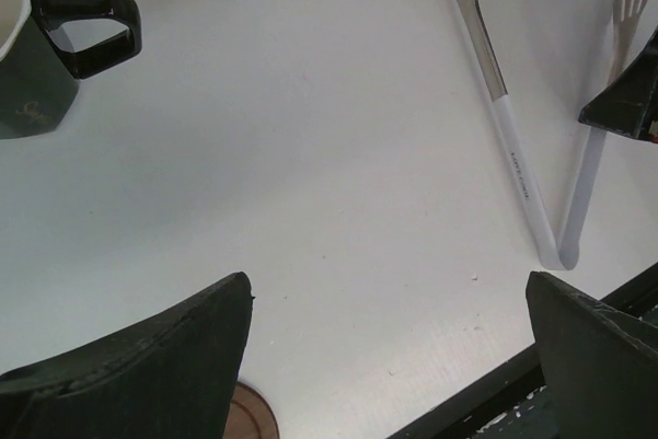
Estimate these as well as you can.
the dark mug depth (from camera) (centimeters): 19.3
the dark mug horizontal offset from tool tip (centimeters; use signs: + is right): -15.9
